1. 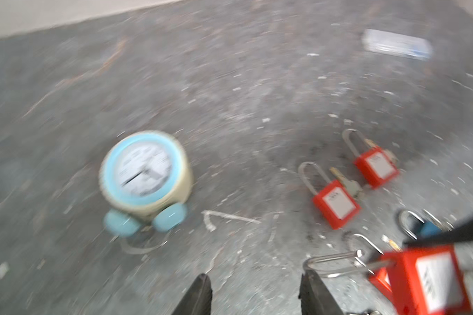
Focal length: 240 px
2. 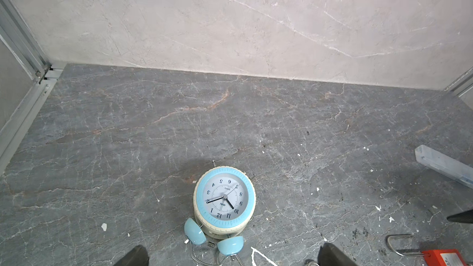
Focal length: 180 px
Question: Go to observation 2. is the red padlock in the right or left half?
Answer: Right.

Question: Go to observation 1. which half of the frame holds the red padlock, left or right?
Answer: Right.

